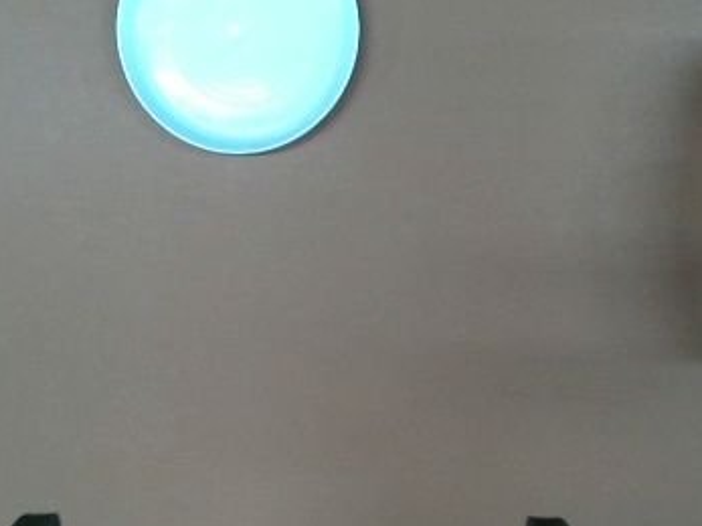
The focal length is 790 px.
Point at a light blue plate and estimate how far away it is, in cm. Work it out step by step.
Pixel: (239, 5)
Edges: (118, 28), (359, 28)
Size in pixels = 359 − 118 = 241 px
Real size ≈ 18.4 cm
Distance from the camera = focal length × real size ÷ size in pixels = 790 × 18.4 ÷ 241 = 60.3 cm
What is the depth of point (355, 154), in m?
0.621
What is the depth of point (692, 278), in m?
0.626
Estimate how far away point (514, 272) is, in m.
0.630
